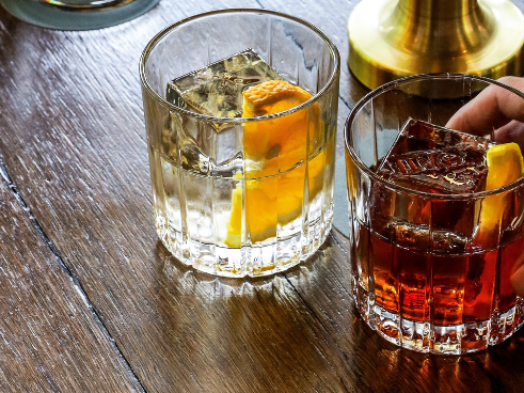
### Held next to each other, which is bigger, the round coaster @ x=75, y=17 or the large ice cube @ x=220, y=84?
the round coaster

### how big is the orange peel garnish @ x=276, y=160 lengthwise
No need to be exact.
7 cm

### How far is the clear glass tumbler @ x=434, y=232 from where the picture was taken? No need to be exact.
64 cm

